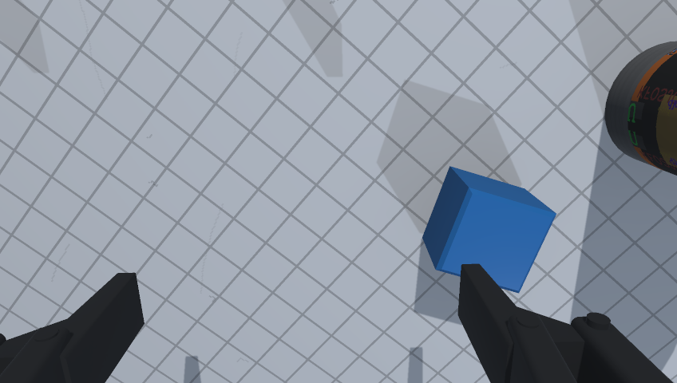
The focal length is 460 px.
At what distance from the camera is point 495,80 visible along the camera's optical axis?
173 mm

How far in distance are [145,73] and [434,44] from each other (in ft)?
0.356

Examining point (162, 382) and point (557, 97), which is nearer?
point (557, 97)

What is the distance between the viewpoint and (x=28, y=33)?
170 millimetres

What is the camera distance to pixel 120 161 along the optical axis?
0.184 metres

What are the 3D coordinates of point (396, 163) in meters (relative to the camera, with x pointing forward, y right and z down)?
(0.184, 0.023, -0.011)

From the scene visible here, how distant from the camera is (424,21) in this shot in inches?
6.60

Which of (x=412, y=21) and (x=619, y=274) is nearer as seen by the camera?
(x=412, y=21)

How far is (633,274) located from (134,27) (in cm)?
22.4

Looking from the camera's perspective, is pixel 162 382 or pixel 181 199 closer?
pixel 181 199

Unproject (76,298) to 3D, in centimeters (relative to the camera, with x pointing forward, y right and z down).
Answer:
(20.3, -11.5, 4.7)

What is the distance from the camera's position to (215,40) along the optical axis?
0.170 metres

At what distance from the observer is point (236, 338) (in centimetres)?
20.9

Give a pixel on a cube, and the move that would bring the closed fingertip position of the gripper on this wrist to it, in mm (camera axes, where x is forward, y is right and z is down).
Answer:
(486, 227), offset (24, 61, -17)

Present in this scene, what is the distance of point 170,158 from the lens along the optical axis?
184 mm

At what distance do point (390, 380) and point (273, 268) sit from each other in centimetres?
7.7

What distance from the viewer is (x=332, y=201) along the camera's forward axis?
189 mm

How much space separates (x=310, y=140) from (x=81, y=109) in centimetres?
8.9
